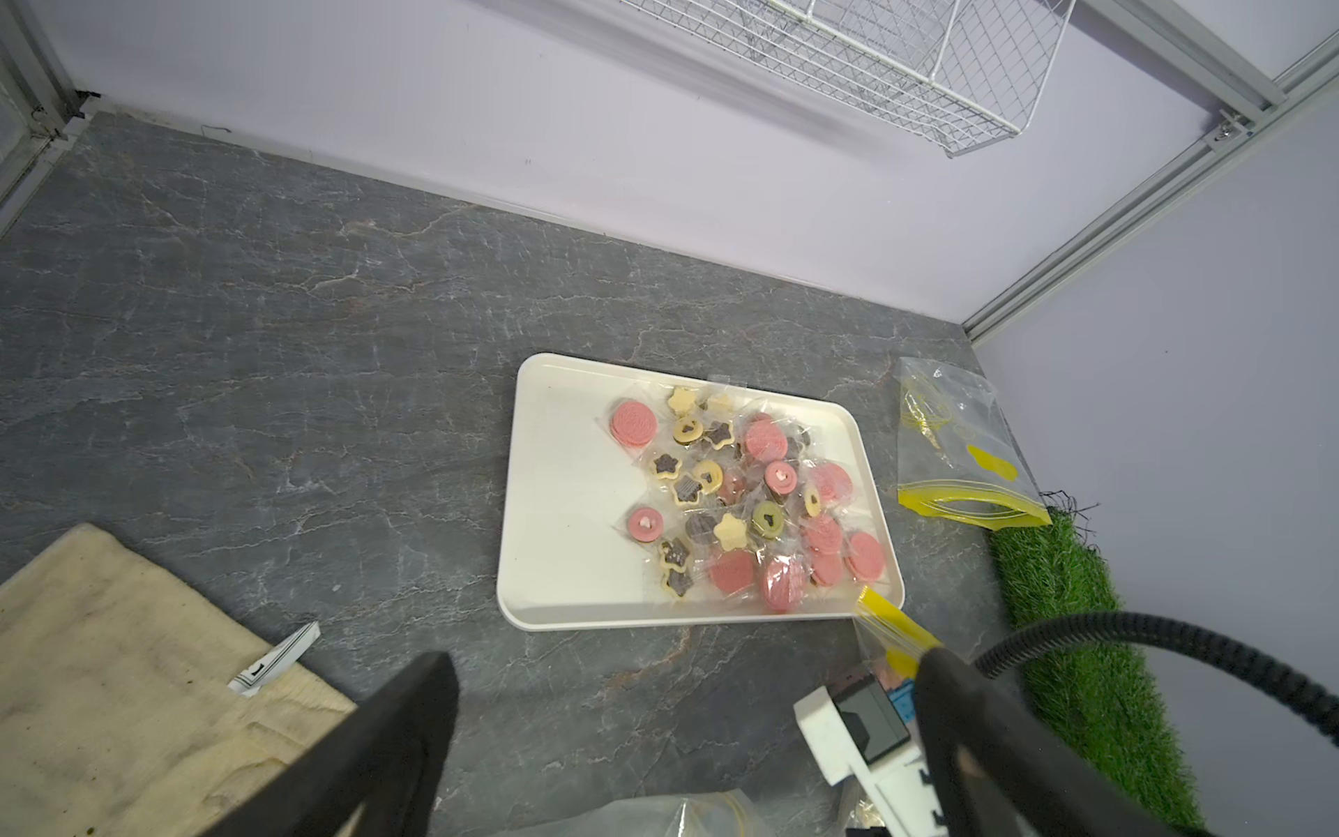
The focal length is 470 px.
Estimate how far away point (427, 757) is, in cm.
8.6
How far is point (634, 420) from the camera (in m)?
0.453
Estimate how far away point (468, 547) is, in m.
0.361
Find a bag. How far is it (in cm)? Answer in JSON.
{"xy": [964, 480], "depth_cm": 53.9}
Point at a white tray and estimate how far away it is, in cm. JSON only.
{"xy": [574, 573], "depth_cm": 37.8}
